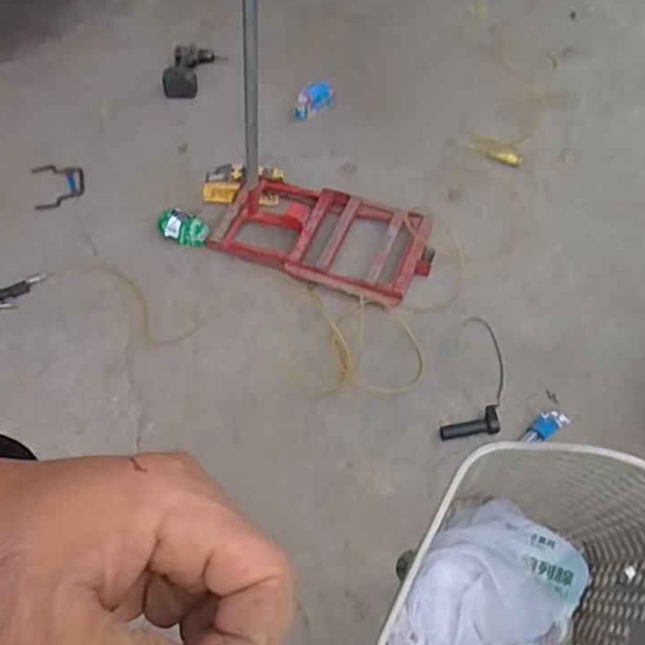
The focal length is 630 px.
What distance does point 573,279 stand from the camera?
1746mm

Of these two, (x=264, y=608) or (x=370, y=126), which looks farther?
(x=370, y=126)

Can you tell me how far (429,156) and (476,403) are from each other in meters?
0.84

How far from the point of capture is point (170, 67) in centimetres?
210.9

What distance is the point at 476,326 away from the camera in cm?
164.9

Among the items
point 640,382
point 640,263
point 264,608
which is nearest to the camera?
point 264,608

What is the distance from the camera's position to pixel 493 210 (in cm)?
186.5

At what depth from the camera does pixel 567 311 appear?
167.3 centimetres

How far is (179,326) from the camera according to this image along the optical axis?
5.154ft

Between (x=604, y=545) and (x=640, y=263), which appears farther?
(x=640, y=263)

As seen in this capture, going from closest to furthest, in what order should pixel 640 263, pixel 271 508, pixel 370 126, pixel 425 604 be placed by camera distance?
1. pixel 425 604
2. pixel 271 508
3. pixel 640 263
4. pixel 370 126

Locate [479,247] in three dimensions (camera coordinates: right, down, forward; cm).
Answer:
(43.8, -20.5, 177.8)

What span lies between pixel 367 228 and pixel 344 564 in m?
0.95

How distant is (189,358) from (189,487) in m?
1.43

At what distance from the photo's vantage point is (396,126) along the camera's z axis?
6.510 feet

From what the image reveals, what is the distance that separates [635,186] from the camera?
6.402 ft

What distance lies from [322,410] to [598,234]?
37.90 inches

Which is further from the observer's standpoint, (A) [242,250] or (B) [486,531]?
(A) [242,250]

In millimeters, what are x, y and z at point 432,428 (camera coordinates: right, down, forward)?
(261, 254, 1490)

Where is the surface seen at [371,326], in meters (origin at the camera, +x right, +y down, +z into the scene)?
(0.128, 0.014, 1.643)

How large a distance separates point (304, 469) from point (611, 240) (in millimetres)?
1094

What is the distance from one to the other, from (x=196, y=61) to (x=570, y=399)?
1.63 meters

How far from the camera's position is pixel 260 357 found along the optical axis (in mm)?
1605
